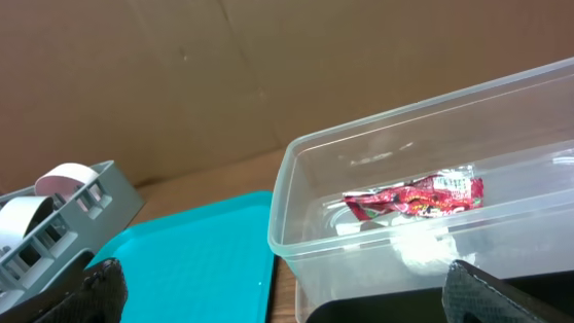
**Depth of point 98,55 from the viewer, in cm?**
60.8 centimeters

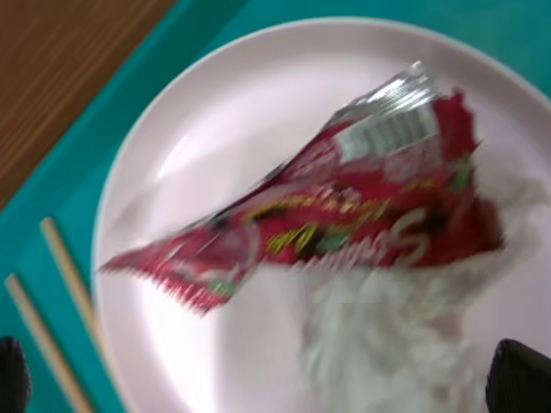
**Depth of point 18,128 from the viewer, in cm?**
24.3 centimeters

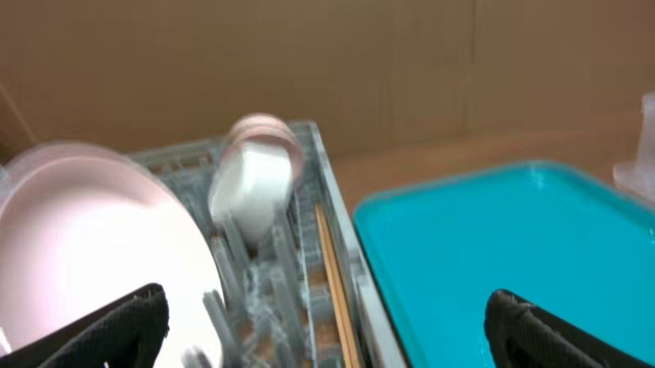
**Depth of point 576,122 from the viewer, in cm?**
59.7 centimeters

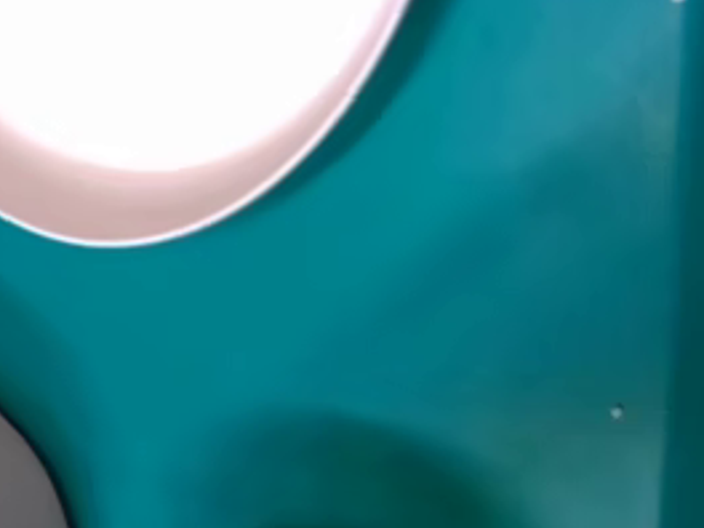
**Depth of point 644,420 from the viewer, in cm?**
18.7 centimeters

